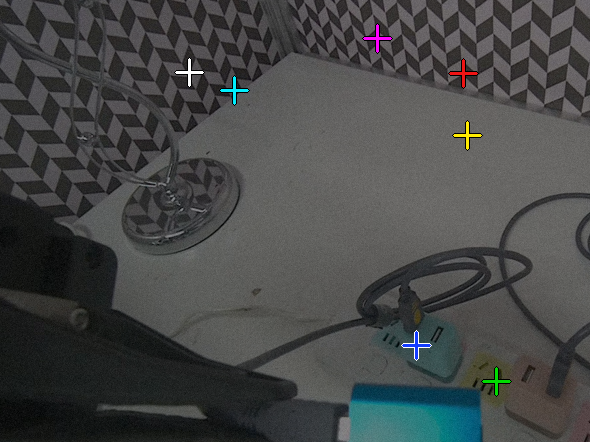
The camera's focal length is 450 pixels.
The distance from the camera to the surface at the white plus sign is 30.5 inches.
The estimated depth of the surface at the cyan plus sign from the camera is 33.0 inches.
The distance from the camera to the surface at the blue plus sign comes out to 12.0 inches.
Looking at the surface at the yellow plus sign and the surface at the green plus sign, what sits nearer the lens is the surface at the green plus sign.
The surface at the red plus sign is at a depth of 23.6 inches.
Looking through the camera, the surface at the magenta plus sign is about 27.1 inches away.
